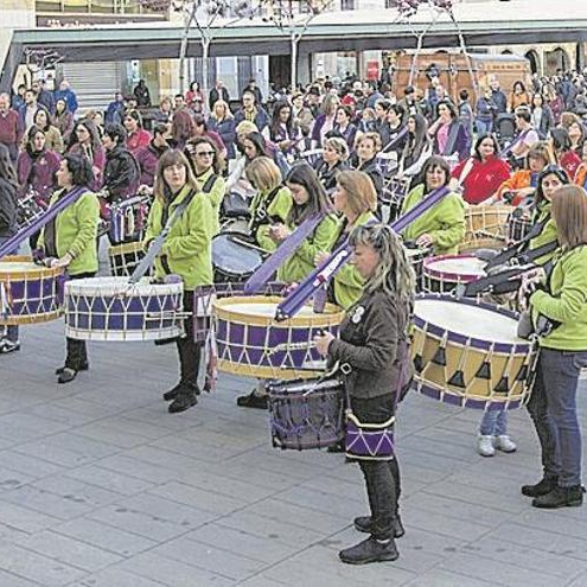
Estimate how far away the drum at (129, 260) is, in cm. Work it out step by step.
Endpoints: (108, 250), (146, 251)
True span ≈ 31.4 cm
Apparent span = sqrt((146 - 108)^2 + (251 - 250)^2) = 38 px
Focal length ≈ 1340 px
Distance from the camera = focal length * true span / apparent span = 1340 * 31.4 / 38 = 1107.3 cm
